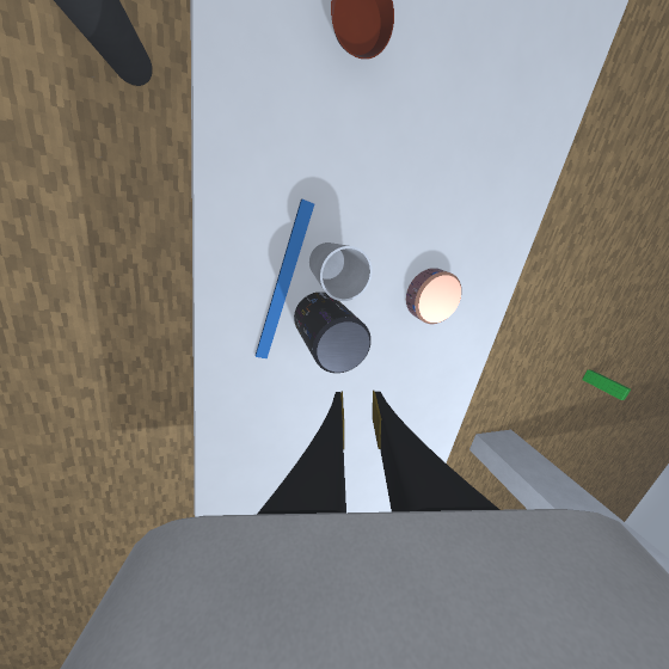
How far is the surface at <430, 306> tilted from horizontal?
approximately 0°

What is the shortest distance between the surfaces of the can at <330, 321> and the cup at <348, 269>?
approximately 10 mm

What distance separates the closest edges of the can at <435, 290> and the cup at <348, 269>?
approximately 113 mm

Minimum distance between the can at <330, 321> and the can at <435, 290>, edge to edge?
approximately 109 mm

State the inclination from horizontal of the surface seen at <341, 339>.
approximately 0°

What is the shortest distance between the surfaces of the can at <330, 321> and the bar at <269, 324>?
approximately 19 mm

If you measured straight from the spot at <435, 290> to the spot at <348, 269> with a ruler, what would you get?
approximately 144 mm

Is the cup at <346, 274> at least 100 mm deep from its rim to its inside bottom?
no

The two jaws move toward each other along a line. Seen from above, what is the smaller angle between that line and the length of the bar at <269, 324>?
approximately 68°

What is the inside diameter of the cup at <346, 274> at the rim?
approximately 60 mm

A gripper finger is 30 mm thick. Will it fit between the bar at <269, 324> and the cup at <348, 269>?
no

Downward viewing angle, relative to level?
approximately 59°

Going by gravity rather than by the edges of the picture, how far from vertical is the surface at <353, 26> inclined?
approximately 90°

